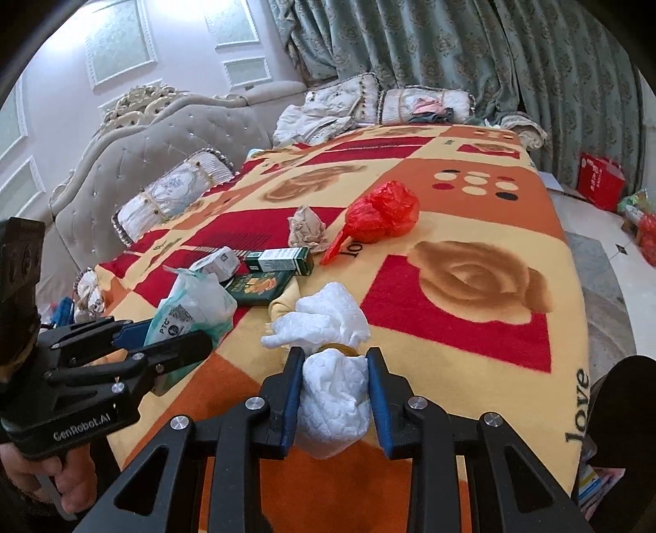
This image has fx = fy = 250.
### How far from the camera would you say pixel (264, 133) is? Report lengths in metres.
1.49 metres.

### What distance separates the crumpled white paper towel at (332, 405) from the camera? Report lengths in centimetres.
9 centimetres.

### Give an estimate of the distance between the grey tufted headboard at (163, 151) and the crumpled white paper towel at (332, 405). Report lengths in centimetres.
145 centimetres.

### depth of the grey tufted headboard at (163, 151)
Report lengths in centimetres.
96 centimetres.

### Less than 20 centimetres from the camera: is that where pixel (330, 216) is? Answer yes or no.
No.

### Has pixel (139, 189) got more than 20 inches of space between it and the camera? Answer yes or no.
Yes.

